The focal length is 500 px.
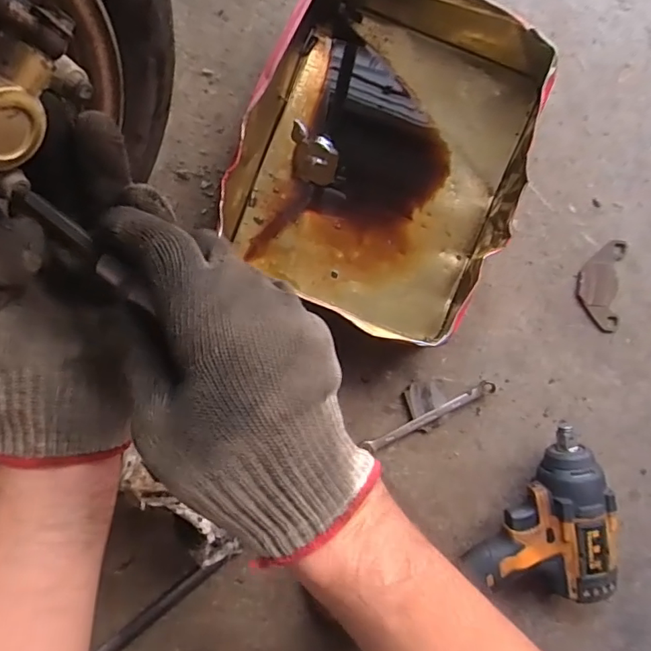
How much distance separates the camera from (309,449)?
0.20 meters

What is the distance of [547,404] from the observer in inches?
19.10

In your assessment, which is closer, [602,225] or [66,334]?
[66,334]

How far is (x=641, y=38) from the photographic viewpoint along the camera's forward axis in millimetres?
466

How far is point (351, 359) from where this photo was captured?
0.46 meters

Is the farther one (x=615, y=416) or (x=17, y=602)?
(x=615, y=416)

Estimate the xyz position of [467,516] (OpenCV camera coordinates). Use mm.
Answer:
(140, 188, 496)

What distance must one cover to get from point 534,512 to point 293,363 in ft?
1.14

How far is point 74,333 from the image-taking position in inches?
9.96

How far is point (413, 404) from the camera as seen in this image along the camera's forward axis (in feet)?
1.55

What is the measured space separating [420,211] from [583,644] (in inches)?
18.54

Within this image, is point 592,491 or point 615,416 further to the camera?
point 615,416

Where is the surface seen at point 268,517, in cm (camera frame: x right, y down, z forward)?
(-2.2, 7.4, 19.3)

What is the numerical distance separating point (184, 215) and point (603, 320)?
15.87 inches

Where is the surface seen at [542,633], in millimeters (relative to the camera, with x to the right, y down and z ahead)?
(217, 307, 503)

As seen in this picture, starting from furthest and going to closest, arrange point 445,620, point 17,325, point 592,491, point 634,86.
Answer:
1. point 634,86
2. point 592,491
3. point 17,325
4. point 445,620

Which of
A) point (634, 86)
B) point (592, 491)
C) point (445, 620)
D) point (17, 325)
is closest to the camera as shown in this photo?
point (445, 620)

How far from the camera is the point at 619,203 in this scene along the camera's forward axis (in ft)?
1.57

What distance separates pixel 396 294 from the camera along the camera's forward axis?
47.0 centimetres

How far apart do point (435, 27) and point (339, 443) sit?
0.39 m

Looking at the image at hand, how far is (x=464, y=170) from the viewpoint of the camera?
46.8 cm

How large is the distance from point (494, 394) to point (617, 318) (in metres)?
0.14

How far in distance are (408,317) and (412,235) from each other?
0.08m
